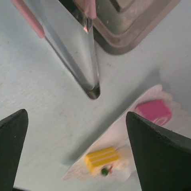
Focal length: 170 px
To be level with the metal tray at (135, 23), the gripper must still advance 11.7 cm.
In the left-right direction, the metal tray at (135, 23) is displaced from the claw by 7.2 cm right.
